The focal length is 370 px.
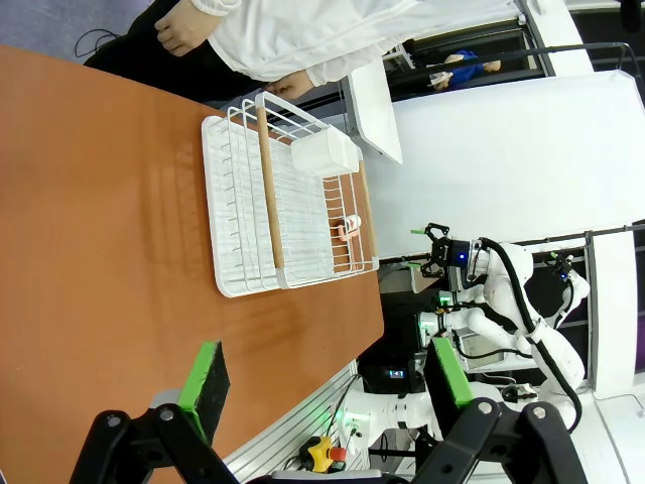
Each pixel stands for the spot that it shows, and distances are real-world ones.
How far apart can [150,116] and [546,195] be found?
2563 mm

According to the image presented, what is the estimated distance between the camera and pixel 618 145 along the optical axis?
1.964 m

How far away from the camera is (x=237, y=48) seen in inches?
25.14

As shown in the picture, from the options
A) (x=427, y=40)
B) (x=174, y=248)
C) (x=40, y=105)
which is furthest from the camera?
(x=427, y=40)

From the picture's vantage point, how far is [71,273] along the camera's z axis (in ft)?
1.127

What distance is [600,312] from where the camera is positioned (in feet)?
8.718

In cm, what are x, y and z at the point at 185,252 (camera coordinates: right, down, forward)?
(-20.2, 0.8, 51.6)

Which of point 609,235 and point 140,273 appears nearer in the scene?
point 140,273

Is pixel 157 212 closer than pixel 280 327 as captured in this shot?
Yes

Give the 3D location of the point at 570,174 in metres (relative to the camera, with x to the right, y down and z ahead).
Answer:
(1.775, -0.517, 2.153)

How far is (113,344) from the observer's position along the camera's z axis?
0.378 meters

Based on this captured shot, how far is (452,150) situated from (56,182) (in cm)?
253.8

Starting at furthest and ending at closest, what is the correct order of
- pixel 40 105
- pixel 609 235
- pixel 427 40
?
pixel 427 40
pixel 609 235
pixel 40 105

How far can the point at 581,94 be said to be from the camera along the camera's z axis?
6.663ft

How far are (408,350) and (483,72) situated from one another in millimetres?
2263

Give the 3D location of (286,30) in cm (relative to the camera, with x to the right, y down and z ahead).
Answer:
(-6.8, -41.2, 61.1)

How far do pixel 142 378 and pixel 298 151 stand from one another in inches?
23.47

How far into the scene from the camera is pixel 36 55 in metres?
0.301

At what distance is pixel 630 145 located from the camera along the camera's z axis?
1919 millimetres

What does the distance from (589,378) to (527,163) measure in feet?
7.888

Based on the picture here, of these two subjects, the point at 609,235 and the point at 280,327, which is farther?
the point at 609,235

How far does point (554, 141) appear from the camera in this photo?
7.115ft

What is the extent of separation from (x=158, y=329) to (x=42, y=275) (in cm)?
17.7
